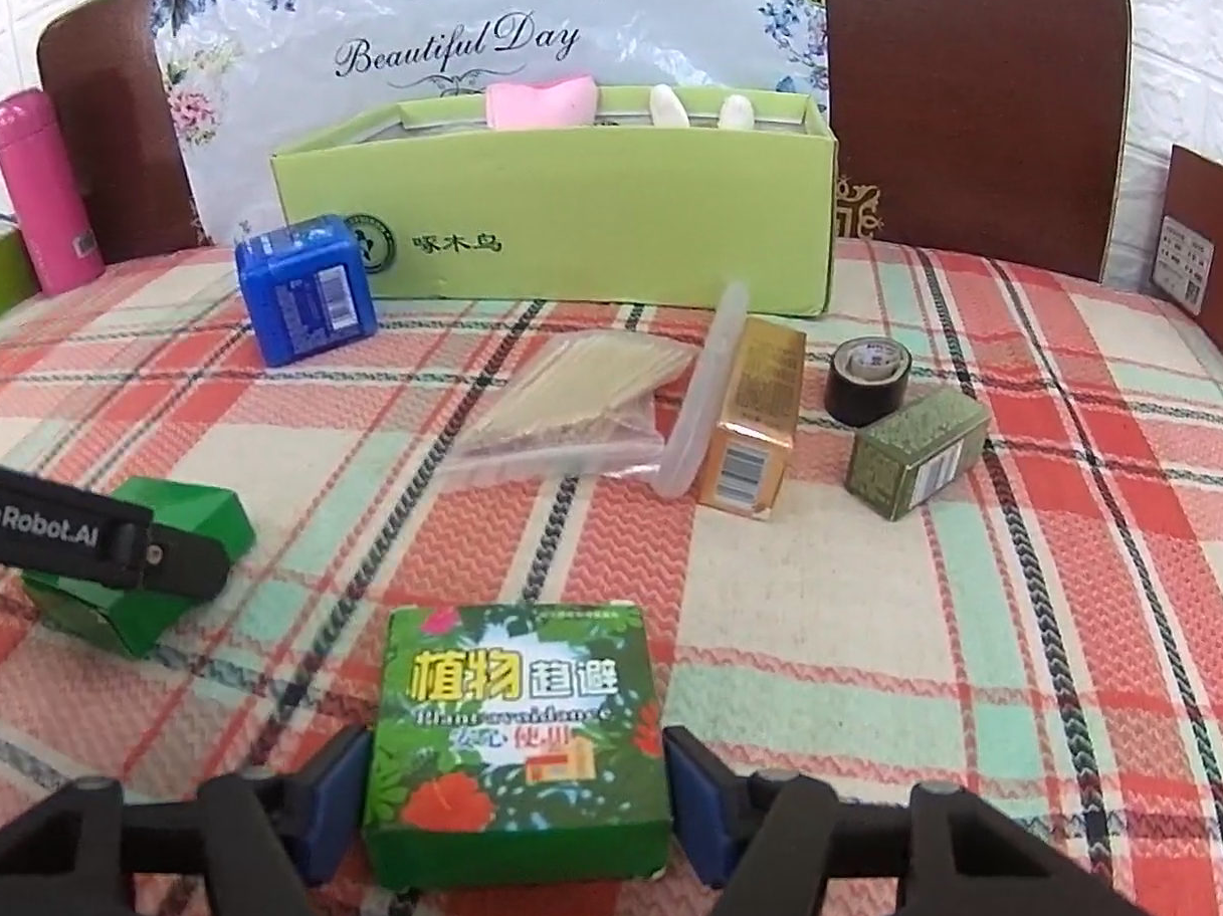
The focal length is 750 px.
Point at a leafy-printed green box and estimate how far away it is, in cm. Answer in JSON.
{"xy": [518, 762], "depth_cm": 13.1}
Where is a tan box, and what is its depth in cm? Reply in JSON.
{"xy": [752, 441], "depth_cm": 21.1}
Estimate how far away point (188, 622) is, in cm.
21.3
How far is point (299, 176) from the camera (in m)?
0.340
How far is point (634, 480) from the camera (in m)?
0.245
